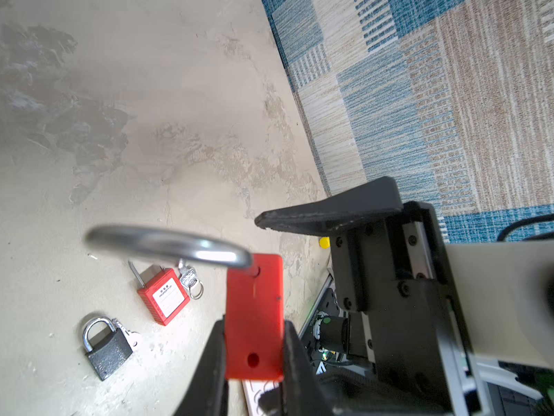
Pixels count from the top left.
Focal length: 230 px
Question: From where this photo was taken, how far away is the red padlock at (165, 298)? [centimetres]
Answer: About 26.3 centimetres.

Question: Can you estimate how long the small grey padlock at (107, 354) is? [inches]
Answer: I'd put the small grey padlock at (107, 354) at 2.0 inches.

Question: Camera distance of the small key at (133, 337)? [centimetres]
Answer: The camera is 25.1 centimetres from the small key at (133, 337).

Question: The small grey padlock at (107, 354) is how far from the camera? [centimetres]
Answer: I'd say 22.2 centimetres.

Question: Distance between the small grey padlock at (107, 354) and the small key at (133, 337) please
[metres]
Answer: They're about 0.030 metres apart.

